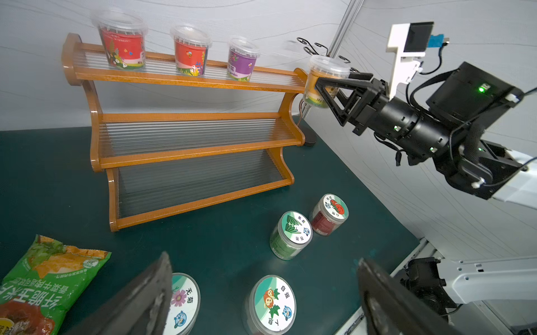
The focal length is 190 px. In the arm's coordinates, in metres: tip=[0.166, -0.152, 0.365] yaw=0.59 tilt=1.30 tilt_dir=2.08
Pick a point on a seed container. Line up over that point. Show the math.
Seed container: pixel (325, 65)
Where the gripper would land: below the image
Offset right in the image: about 0.090 m
Offset up in the image: about 0.276 m
Image right, in the arm's axes = (cos(yaw), sin(yaw)) = (cos(0.59), sin(0.59)) = (0.831, 0.556)
Image up, in the arm's axes = (-sin(yaw), cos(yaw)) = (-0.556, 0.831)
Move = offset right * image right + offset up * image up = 0.090 * (0.831, 0.556) + 0.276 * (-0.556, 0.831) = (-0.079, 0.279) m
Target = tip + move = (0.166, -0.152) + (-0.079, 0.279) = (0.087, 0.127) m
Distance to move = sqrt((-0.079)^2 + 0.279^2) = 0.290 m
Already lined up (within 0.02 m)? 0.290 >= 0.02, so no
